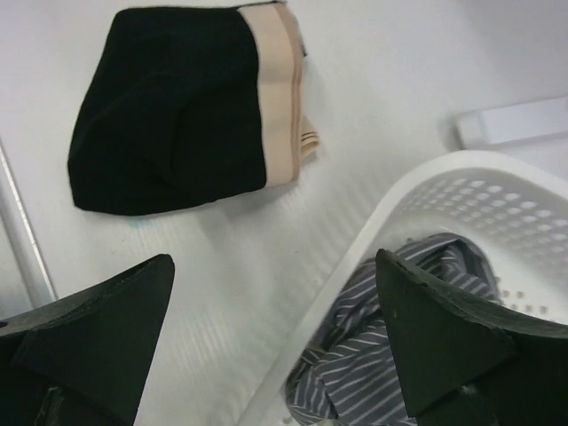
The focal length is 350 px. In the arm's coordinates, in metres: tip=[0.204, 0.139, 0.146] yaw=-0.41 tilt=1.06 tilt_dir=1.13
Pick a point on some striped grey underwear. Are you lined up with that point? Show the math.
Striped grey underwear: at (343, 379)
Going straight down, the gripper lands at: (271, 270)
Offset right in the image ≈ 0.045 m
Offset up in the image ≈ -0.070 m
Image right, in the arm's axes = (cos(yaw), sin(yaw)) = (cos(-0.41), sin(-0.41)) = (0.917, -0.399)
Image up, in the arm's axes = (-sin(yaw), cos(yaw)) = (0.399, 0.917)
Move = offset right × image right + offset up × image up = 0.045 × (0.917, -0.399) + (-0.070) × (0.399, 0.917) = (0.013, -0.082) m
New position = tip + move = (0.204, 0.139) + (0.013, -0.082) = (0.217, 0.057) m
Length of the move = √(0.013² + (-0.082)²) = 0.083 m
Lined up (within 0.02 m)? 0.083 ≥ 0.02, so no
